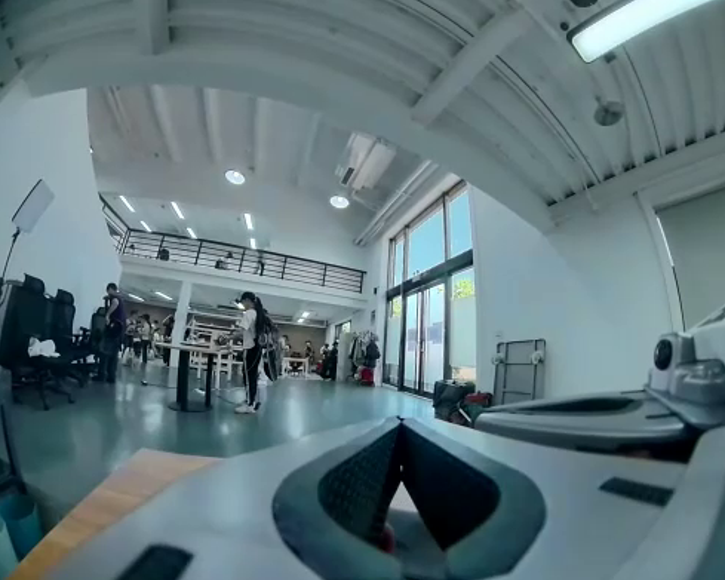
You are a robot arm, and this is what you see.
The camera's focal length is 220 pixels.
Q1. What depth does the camera see the hall near (246,355) at in meters? Answer in JSON.
A1. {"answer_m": 2.78}

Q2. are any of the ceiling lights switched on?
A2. yes, several are

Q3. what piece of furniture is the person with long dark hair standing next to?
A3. a tall table

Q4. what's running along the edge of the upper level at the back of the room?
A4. a dark metal railing

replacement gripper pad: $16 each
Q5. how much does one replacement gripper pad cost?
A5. a replacement gripper pad costs $16.

Q6. Camera-to-spot at pixel (472,236) range in meters? Answer in JSON.
A6. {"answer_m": 3.41}

